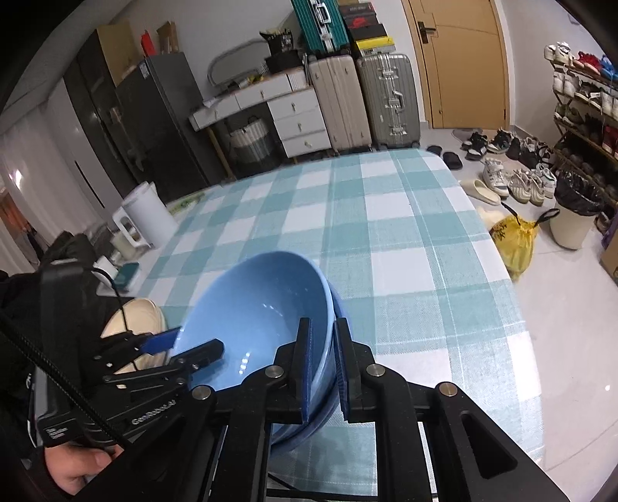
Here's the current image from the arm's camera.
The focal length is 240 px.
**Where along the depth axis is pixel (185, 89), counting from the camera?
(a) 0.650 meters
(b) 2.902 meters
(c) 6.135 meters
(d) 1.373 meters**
d

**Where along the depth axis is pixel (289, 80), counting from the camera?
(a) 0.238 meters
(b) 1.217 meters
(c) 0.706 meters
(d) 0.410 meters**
b

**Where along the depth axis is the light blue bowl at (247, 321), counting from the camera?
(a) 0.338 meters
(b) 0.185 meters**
b

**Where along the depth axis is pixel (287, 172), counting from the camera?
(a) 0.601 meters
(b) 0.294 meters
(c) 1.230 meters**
a

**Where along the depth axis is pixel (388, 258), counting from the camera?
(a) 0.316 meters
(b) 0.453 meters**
a

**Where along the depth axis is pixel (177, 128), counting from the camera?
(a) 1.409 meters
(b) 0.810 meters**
a

